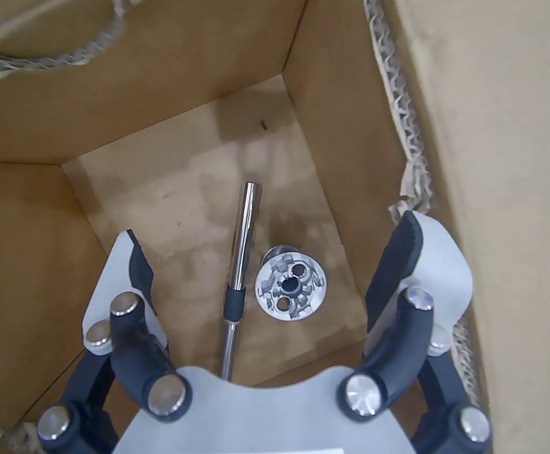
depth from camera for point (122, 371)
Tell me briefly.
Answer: The distance from the camera to point (122, 371) is 69 millimeters.
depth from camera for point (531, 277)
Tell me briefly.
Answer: The distance from the camera to point (531, 277) is 109 millimeters.
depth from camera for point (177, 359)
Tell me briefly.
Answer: The distance from the camera to point (177, 359) is 280 millimeters.
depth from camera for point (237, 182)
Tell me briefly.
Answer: The distance from the camera to point (237, 182) is 246 millimeters.
